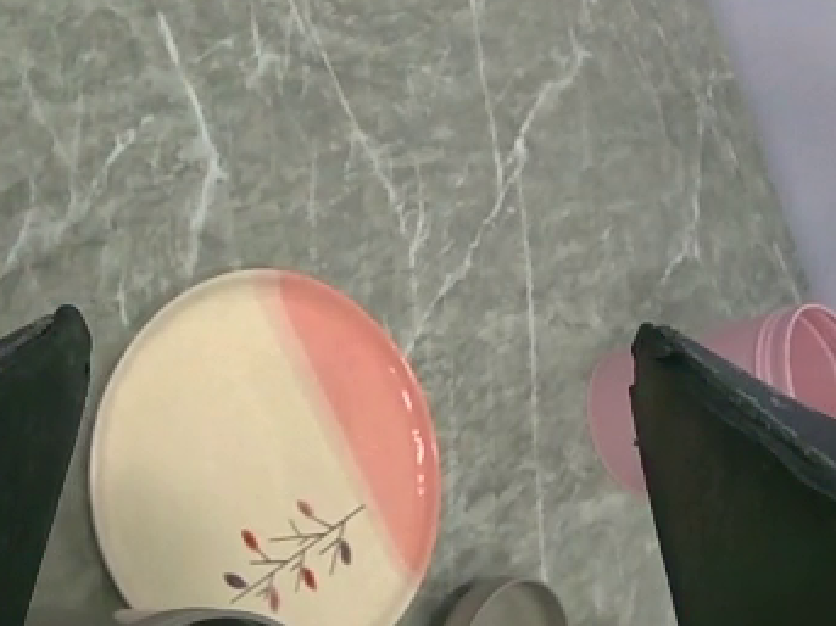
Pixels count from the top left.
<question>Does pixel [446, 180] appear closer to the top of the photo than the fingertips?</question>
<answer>yes</answer>
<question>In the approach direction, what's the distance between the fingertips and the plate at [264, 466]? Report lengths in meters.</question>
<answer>0.136</answer>
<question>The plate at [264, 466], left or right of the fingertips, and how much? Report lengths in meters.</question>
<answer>0.063 to the left</answer>
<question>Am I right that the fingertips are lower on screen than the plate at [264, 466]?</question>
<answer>no</answer>
